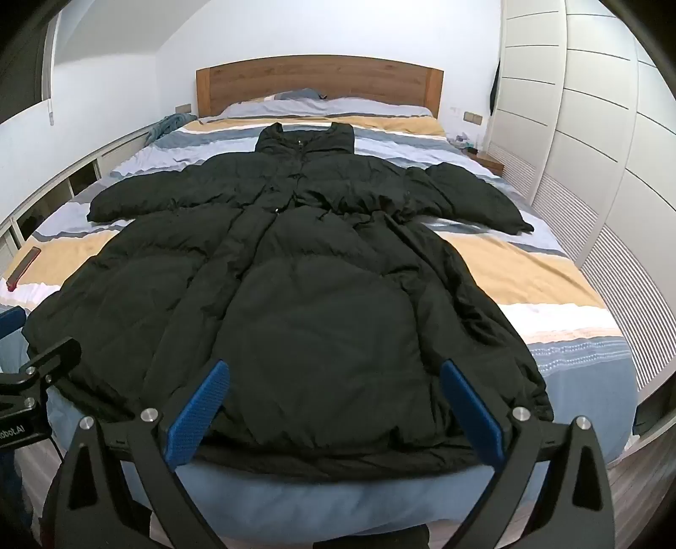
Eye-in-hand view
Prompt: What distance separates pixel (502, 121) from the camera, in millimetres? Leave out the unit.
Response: 1314

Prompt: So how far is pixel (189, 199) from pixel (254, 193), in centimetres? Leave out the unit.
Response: 11.6

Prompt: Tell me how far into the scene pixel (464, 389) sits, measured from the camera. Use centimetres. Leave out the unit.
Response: 8.3

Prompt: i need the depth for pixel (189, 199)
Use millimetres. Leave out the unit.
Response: 373

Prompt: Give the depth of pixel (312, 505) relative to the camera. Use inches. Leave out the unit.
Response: 5.4

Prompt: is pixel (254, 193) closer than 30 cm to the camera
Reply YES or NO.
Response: NO

